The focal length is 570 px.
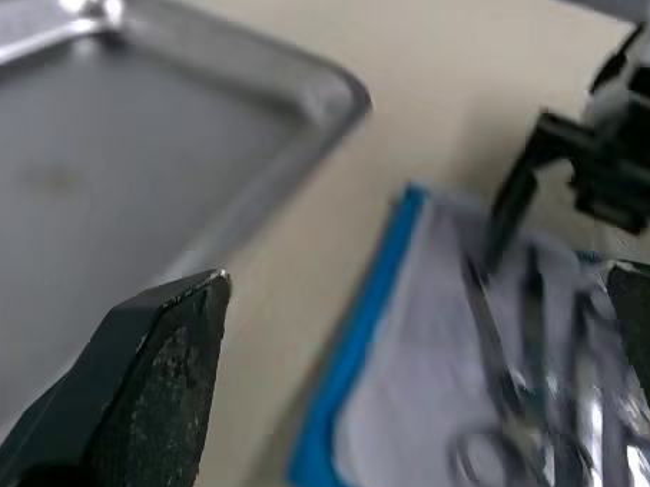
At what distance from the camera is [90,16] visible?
37.2 centimetres

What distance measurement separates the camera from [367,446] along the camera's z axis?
0.581 ft

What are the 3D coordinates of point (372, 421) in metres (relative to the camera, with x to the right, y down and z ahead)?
(0.016, 0.058, 0.184)

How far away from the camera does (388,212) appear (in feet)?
0.896

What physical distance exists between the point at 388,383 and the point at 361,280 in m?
0.054

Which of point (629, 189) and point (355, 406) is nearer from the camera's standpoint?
point (355, 406)

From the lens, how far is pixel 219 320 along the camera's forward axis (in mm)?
102

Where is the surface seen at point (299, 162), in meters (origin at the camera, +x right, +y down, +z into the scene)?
(-0.013, -0.042, 0.290)

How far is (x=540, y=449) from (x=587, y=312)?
3.06 inches

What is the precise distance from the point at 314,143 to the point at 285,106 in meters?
0.043

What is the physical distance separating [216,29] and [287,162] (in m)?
0.128

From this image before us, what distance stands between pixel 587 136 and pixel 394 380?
0.140 m

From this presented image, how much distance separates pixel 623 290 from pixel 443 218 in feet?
0.572

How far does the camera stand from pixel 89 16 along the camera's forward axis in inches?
14.65

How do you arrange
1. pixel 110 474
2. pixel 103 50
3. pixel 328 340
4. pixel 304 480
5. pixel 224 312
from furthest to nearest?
pixel 103 50 > pixel 328 340 > pixel 304 480 > pixel 224 312 > pixel 110 474

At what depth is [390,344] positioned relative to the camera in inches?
8.20

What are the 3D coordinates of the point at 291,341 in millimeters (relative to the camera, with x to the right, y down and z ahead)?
(-12, 36, 210)

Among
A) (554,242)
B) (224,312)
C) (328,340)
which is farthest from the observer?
(554,242)

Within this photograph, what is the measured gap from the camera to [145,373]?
2.68 inches

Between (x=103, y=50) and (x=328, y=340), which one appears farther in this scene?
(x=103, y=50)

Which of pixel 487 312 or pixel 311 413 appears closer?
pixel 311 413

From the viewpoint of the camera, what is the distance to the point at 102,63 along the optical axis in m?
0.346

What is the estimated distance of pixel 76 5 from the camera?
368 millimetres
